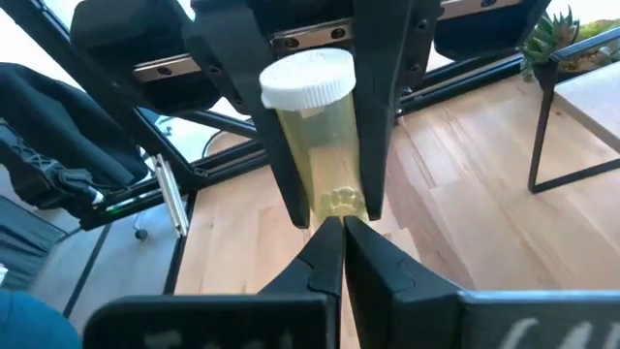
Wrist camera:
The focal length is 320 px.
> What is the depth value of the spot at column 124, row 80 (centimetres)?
Roughly 14.9 cm.
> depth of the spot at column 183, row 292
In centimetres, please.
About 46.6 cm from the camera.
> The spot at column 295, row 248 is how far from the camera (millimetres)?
Around 446 mm.
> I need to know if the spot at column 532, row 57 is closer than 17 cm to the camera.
Nope.
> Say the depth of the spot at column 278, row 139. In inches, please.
I'd estimate 4.7 in.
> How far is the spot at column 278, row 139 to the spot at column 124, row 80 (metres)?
About 0.088 m apart.
